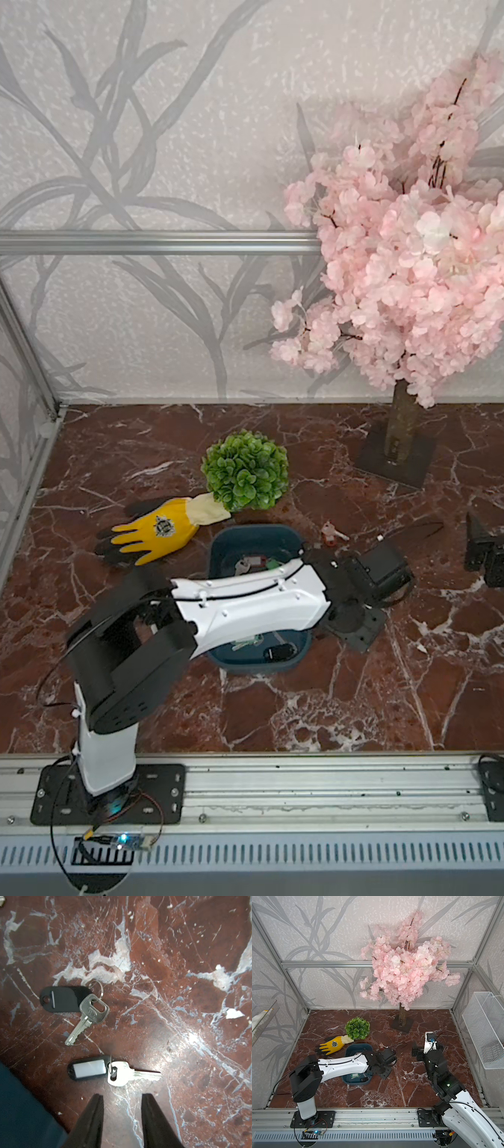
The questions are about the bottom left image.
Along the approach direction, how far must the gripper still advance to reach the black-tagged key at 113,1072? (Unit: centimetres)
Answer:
3.9cm
